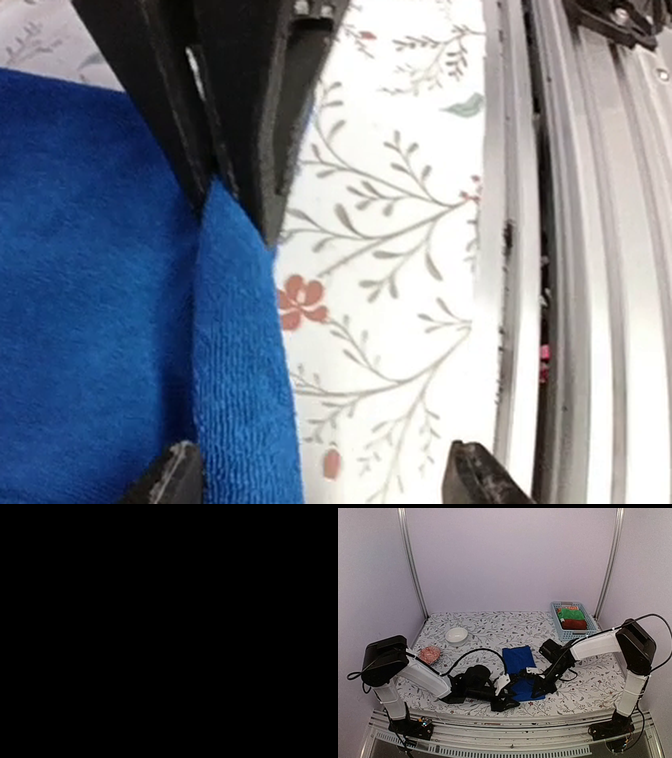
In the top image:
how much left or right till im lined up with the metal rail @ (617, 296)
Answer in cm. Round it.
Best guess: 11 cm to the right.

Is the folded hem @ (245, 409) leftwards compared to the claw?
yes

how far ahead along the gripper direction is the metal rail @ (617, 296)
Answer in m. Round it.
That'd be 0.09 m.

